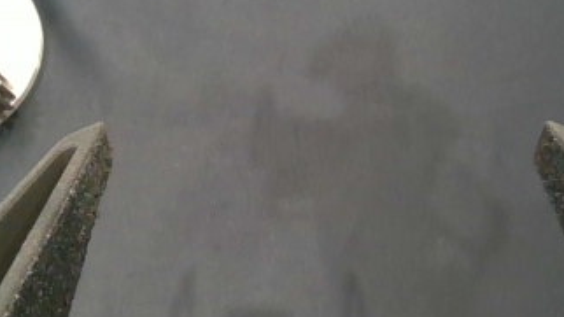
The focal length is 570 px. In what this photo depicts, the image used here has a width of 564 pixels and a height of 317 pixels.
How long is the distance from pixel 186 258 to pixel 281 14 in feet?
0.591

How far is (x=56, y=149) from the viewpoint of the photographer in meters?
0.118

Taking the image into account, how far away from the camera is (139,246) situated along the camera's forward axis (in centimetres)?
36.1

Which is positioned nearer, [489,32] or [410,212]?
[410,212]

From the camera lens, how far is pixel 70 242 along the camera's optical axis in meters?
0.101

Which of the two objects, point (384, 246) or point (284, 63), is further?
point (284, 63)

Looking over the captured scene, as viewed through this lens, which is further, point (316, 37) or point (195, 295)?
point (316, 37)

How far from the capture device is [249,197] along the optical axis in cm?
37.2

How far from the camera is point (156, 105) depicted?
383mm

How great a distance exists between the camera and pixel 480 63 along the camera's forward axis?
40.2cm

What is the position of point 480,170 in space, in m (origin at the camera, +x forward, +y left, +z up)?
(0.385, -0.133, -0.008)

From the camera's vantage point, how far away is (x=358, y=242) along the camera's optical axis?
1.212ft

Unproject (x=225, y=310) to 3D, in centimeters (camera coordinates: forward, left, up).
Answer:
(35.6, 3.6, -9.6)

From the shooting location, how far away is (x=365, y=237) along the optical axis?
371 millimetres

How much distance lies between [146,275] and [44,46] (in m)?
0.173

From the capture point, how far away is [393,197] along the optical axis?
0.377m

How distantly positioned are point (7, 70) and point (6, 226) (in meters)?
0.321

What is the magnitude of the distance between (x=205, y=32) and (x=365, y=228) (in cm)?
17.3

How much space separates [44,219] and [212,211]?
277 mm

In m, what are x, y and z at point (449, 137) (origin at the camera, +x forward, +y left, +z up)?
(0.388, -0.113, 0.014)

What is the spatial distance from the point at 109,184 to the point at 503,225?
0.261 meters
